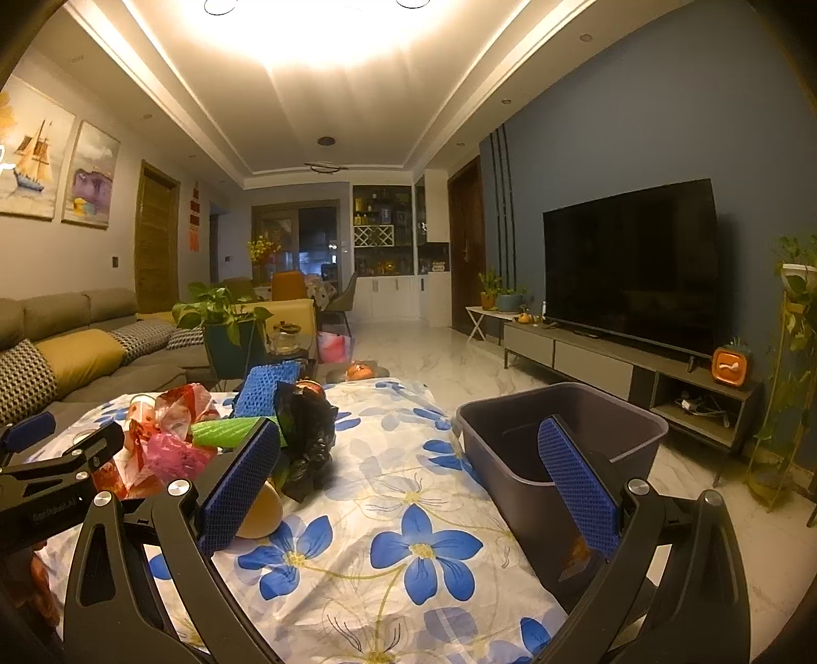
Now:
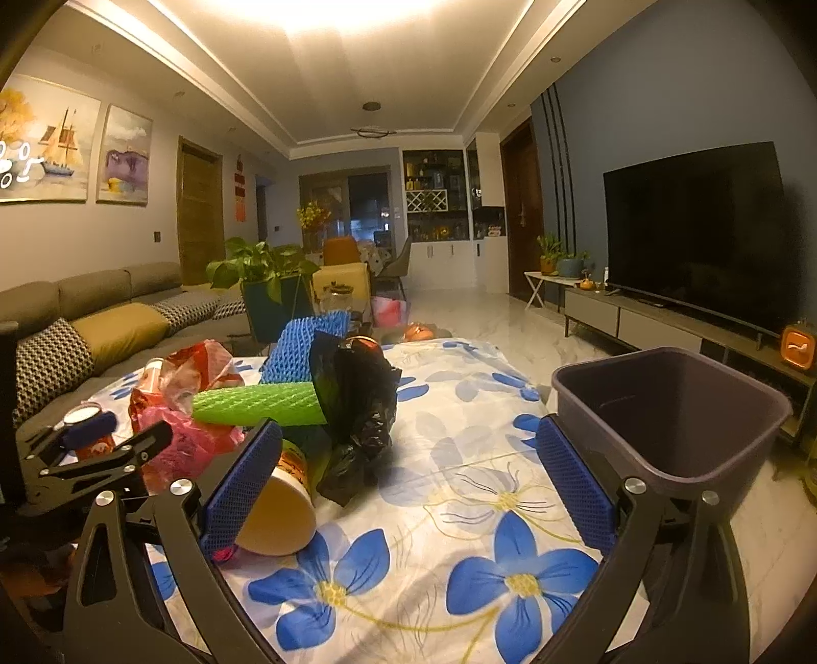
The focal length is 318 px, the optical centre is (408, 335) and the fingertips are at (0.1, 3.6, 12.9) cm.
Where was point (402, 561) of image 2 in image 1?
[340, 533]
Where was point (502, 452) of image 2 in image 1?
[411, 466]
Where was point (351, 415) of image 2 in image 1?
[303, 439]
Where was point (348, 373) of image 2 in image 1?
[300, 411]
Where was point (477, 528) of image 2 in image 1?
[390, 514]
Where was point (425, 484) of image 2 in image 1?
[355, 486]
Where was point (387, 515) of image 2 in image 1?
[330, 507]
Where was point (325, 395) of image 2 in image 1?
[285, 426]
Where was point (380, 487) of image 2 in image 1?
[324, 489]
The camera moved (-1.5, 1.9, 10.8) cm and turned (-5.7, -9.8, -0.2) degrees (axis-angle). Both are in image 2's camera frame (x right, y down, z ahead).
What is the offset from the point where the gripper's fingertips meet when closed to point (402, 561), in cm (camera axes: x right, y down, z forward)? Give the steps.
In image 1: (340, 533)
Lens distortion: large, but it mostly cancels out here
Corrected for the turn = (340, 533) rotated by (5.7, 9.8, 0.2) degrees = (397, 488)
Shift in y = 488 - 561 = -73 px
Pixels from centre = 488 - 335 = 153 px
Depth = (focal length · move down - pixels from centre · move ahead) / shift = (318 · 1.9 - 153 · 10.8) / (-73) = (604.2 - 1652.4) / (-73) = -1048.2 / (-73) = 14.4 cm
Right of the camera ≈ -0.4 cm
Down from the camera ≈ 12.6 cm
Offset = (right, down, depth) - fingertips = (-0.4, 12.6, 14.4) - (0.1, 3.6, 12.9) = (-0.5, 9.0, 1.5) cm
If I closed now, would that point be between the fingertips? no
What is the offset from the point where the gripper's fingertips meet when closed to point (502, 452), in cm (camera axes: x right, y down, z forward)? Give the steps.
In image 1: (411, 466)
Lens distortion: too large to triangulate
Depth ≈ 23.9 cm
Right of the camera ≈ 7.7 cm
Down from the camera ≈ 9.6 cm
Offset = (right, down, depth) - fingertips = (7.7, 9.6, 23.9) - (0.1, 3.6, 12.9) = (7.6, 6.0, 11.0) cm
If I closed now, would that point be between the fingertips? no
